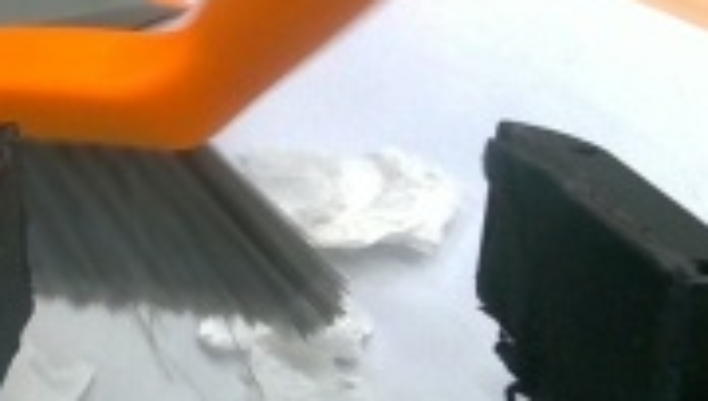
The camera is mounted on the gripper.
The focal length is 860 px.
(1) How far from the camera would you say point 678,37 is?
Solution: 43.3 cm
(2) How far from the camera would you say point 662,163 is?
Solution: 37.4 cm
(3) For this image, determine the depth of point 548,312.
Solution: 9.7 cm
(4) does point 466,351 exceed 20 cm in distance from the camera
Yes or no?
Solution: Yes
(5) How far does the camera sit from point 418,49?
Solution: 42.9 cm
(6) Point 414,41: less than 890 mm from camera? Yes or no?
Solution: Yes
